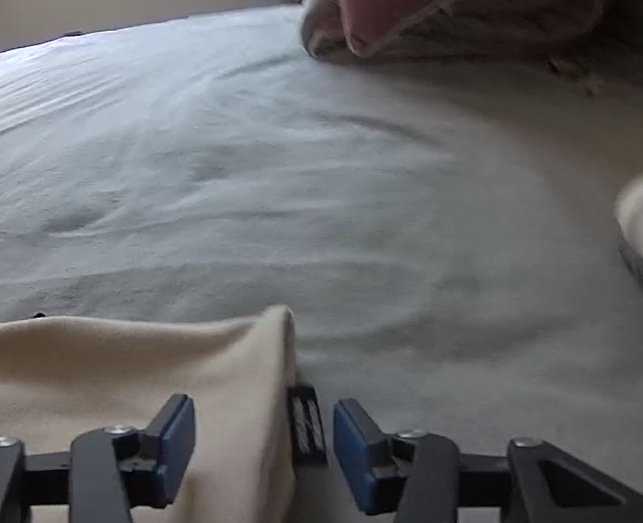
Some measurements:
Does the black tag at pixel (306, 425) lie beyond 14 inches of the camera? nope
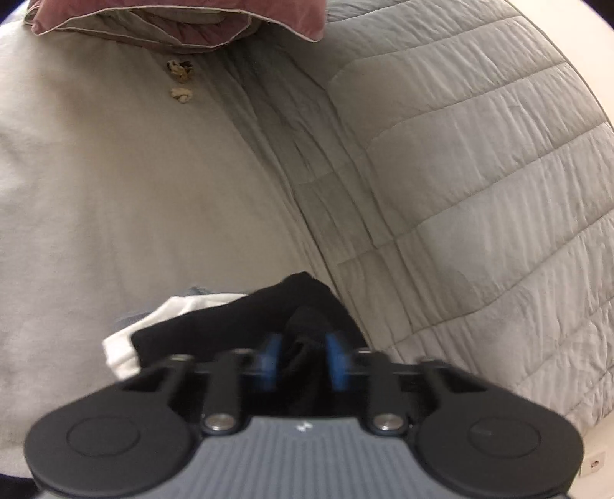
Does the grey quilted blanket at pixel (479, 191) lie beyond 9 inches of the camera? yep
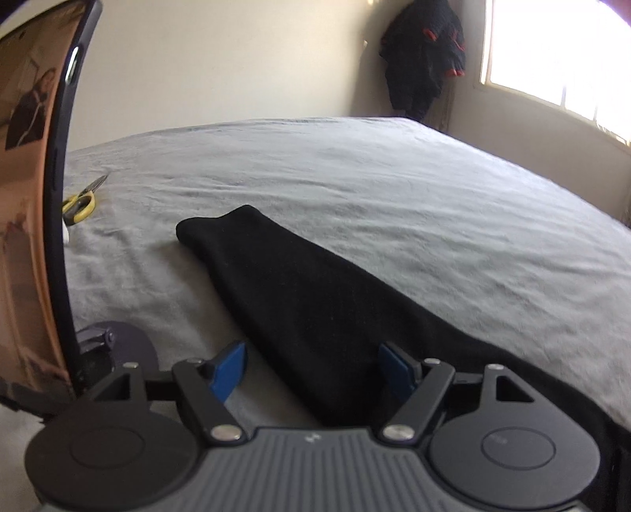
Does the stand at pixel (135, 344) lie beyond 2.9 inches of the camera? yep
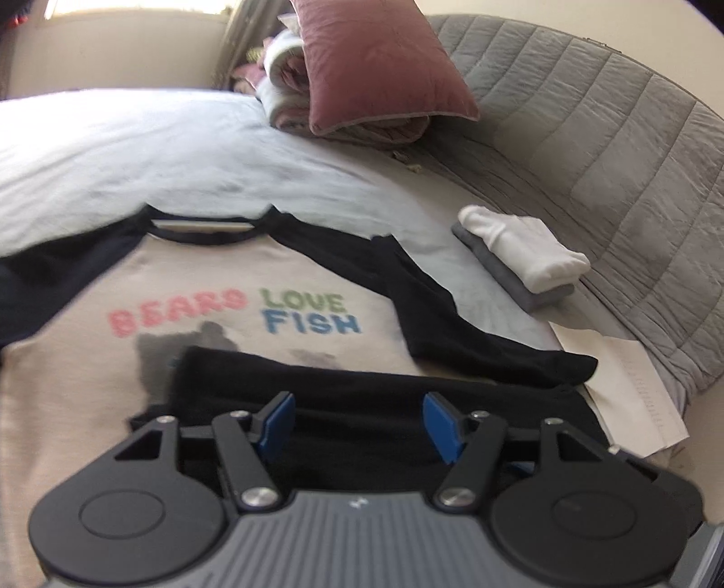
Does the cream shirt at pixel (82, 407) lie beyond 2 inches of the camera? yep
